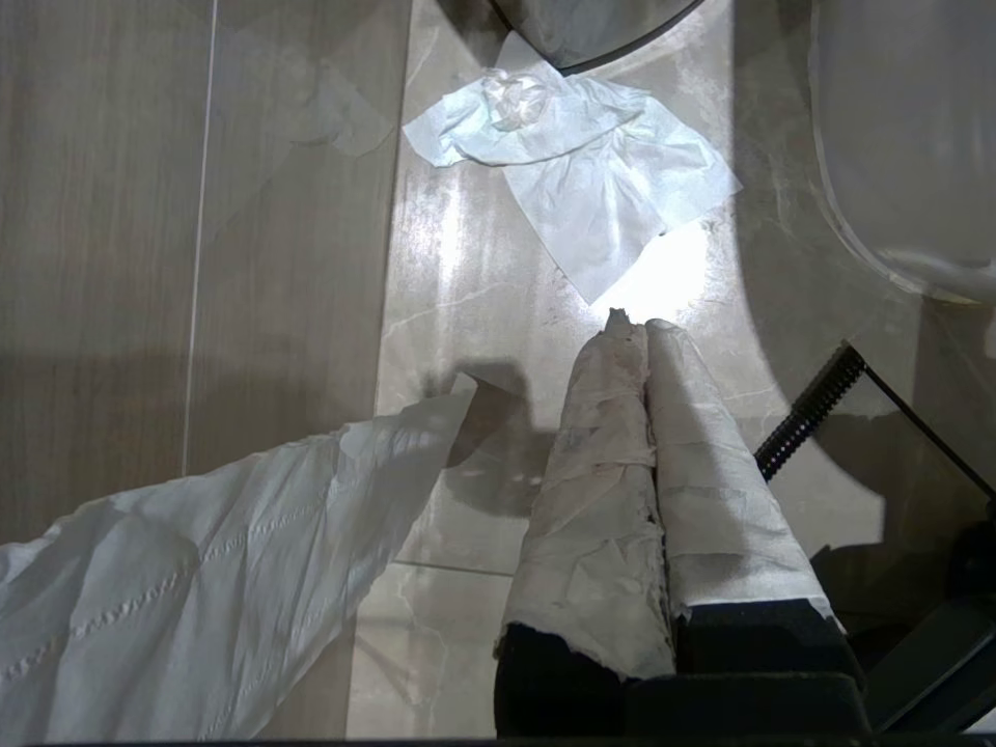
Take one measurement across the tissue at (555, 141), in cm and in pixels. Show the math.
True span ≈ 19.9 cm
Opposite edges: (482, 78), (662, 234)
Span in pixels = sqrt((662 - 482)^2 + (234 - 78)^2) = 238 px
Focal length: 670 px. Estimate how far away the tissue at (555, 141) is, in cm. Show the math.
Distance = focal length * true span / span in pixels = 670 * 19.9 / 238 = 56.0 cm
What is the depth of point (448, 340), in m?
0.586
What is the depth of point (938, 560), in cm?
60.8
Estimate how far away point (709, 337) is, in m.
0.587
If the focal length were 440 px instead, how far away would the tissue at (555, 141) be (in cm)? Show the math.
Distance = focal length * true span / span in pixels = 440 * 19.9 / 238 = 36.8 cm
